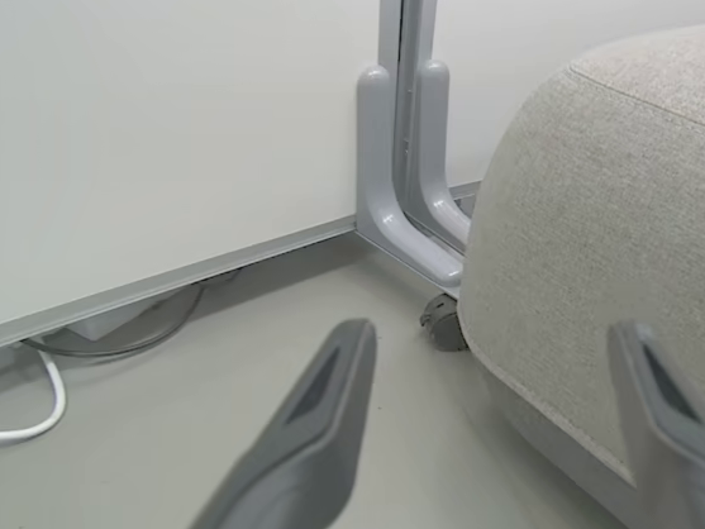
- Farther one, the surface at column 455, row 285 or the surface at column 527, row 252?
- The surface at column 455, row 285.
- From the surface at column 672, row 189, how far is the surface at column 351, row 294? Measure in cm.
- Approximately 47.2 cm.
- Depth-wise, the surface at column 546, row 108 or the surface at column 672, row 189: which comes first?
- The surface at column 672, row 189.
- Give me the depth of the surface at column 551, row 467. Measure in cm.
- Approximately 51.3 cm.
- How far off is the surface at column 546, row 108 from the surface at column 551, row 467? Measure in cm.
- Approximately 31.5 cm.
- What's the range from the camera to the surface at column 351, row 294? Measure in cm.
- Approximately 72.9 cm.
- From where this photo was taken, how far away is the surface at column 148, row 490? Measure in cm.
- Approximately 52.3 cm.
